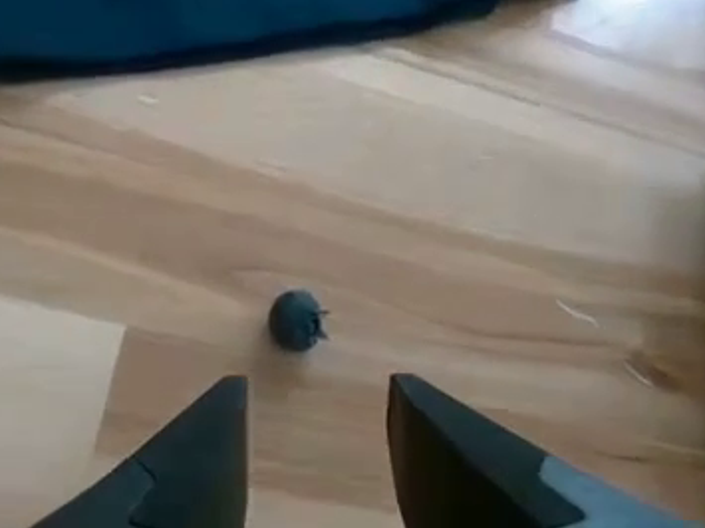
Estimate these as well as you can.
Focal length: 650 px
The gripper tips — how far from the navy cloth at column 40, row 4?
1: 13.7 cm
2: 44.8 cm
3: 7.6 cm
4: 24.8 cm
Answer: 1: 13.7 cm
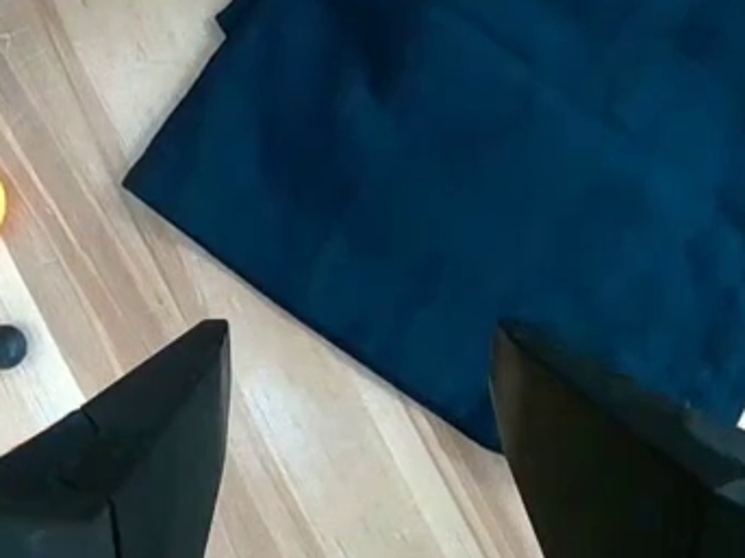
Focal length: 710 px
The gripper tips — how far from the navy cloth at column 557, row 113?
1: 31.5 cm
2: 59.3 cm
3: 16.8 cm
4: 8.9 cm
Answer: 3: 16.8 cm
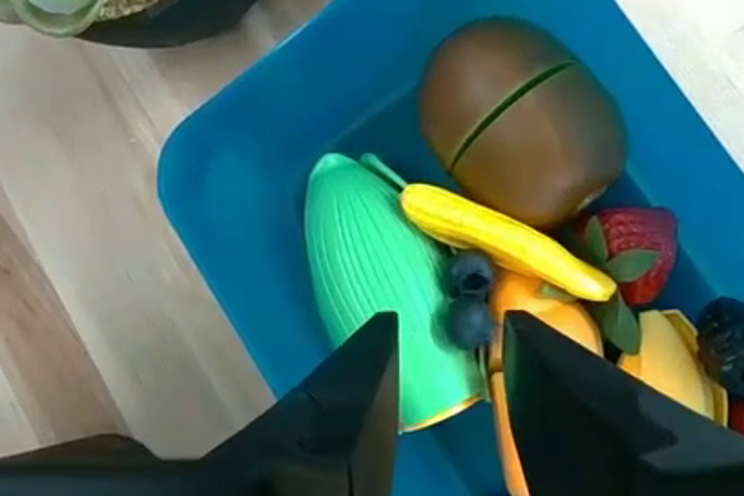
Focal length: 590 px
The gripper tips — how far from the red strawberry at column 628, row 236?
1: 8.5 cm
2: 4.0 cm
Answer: 1: 8.5 cm
